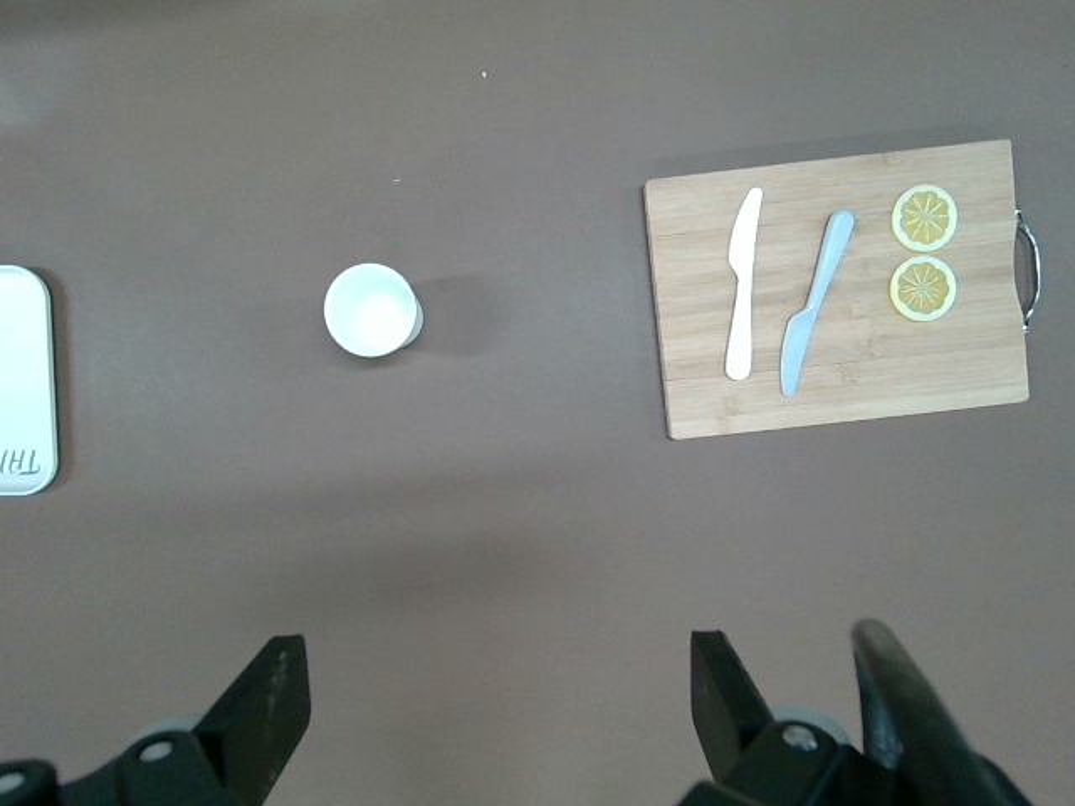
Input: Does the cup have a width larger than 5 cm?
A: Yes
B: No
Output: A
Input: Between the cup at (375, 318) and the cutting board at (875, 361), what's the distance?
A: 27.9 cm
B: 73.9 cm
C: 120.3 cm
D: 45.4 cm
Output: D
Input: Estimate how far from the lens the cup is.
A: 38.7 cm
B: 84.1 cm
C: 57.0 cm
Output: C
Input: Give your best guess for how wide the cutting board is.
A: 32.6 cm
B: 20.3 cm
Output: A
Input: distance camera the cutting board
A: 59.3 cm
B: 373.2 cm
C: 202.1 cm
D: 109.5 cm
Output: A
